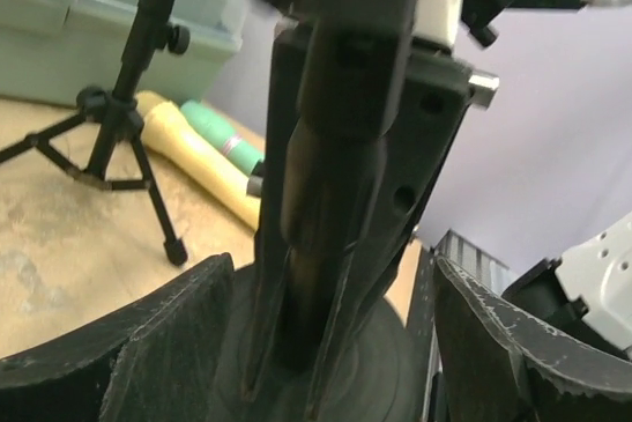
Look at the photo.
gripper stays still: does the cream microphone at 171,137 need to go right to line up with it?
yes
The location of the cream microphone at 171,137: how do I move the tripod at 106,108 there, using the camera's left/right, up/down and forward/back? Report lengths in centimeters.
right: 0.3, down: 1.0, forward: 11.7
